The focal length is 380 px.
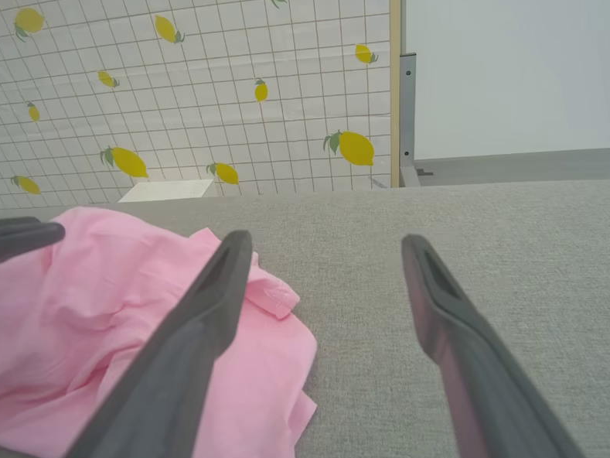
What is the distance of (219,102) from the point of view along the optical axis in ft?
2.83

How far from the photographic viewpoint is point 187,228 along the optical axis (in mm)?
386

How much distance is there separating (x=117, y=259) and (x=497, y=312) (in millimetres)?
239

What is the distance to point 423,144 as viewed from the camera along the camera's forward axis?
103.7 cm

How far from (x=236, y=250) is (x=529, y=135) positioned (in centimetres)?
110.9

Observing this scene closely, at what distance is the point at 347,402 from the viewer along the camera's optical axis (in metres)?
0.21

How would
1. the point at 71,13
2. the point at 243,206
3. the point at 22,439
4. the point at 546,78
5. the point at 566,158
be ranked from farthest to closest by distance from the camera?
the point at 566,158
the point at 546,78
the point at 71,13
the point at 243,206
the point at 22,439

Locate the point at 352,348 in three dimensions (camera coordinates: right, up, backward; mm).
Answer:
(29, -73, -238)

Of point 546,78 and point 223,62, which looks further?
point 546,78

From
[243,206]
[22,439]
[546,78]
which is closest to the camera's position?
[22,439]

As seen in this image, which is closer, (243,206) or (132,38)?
(243,206)

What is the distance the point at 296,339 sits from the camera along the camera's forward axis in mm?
225

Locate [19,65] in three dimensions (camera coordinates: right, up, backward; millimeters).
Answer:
(-664, 380, -866)

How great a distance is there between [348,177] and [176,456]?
0.89 metres

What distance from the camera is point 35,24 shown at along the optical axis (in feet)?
2.65

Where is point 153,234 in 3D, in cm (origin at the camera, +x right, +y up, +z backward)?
(-9.5, -0.4, -24.4)

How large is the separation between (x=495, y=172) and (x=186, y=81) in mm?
842

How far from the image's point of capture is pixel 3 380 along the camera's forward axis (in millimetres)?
200

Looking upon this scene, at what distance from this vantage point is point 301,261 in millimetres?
314

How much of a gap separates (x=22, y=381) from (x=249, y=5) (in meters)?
0.75

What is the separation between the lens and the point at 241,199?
433 millimetres

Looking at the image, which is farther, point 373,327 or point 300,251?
point 300,251

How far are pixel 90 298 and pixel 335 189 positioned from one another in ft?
2.52
